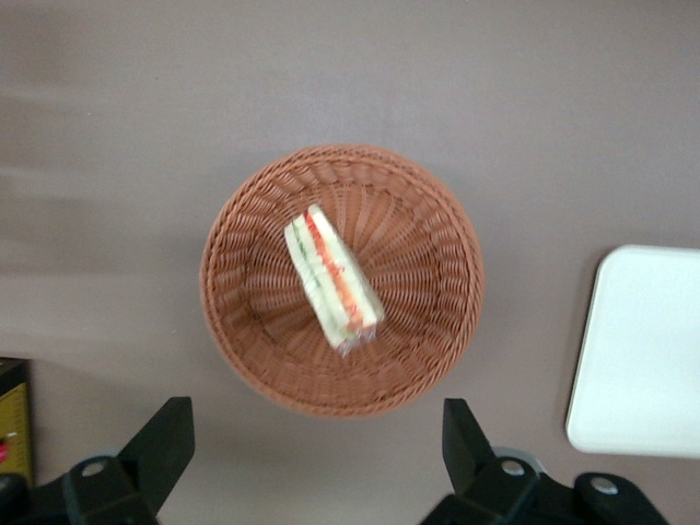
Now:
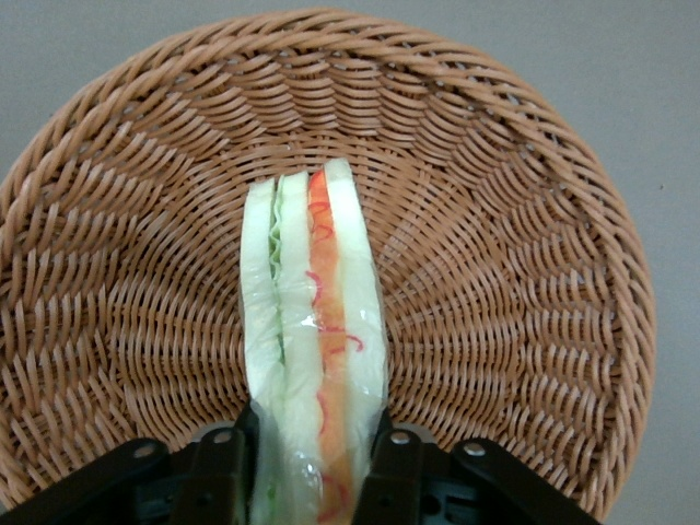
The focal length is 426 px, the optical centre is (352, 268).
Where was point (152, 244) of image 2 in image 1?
[257, 258]
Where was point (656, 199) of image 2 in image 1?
[479, 163]
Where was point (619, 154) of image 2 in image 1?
[453, 148]
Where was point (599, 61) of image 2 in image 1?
[429, 110]
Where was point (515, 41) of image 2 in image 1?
[387, 114]
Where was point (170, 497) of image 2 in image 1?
on the gripper
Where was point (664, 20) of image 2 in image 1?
[452, 82]
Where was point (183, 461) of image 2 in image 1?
on the gripper
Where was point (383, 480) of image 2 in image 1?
on the gripper
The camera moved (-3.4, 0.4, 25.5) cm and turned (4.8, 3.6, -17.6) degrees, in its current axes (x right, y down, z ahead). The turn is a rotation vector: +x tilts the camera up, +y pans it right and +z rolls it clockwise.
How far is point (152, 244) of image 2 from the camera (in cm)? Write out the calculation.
Same point in image 1: (257, 258)
Lens distortion: small
Without the rotation = (257, 258) rotated by (-4.8, -3.6, 17.6) degrees = (231, 260)
Disparity in x = 231 − 152 = 79 px
Pixels from centre = 231 − 352 = -121 px
Depth = (focal length × move right − pixels from centre × move ahead) ÷ disparity = (426 × (-3.4) − (-121) × 25.5) ÷ 79 = (-1448.4 − (-3085.5)) ÷ 79 = 1637.1 ÷ 79 = 20.7 cm
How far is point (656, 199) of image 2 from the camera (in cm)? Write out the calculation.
Same point in image 1: (479, 163)
Lens distortion: small
Without the rotation = (479, 163) rotated by (-4.8, -3.6, 17.6) degrees = (469, 239)
Disparity in x = 469 − 656 = -187 px
Pixels from centre = 469 − 352 = 117 px
Depth = (focal length × move right − pixels from centre × move ahead) ÷ disparity = (426 × (-3.4) − 117 × 25.5) ÷ (-187) = (-1448.4 − 2983.5) ÷ (-187) = -4431.9 ÷ (-187) = 23.7 cm
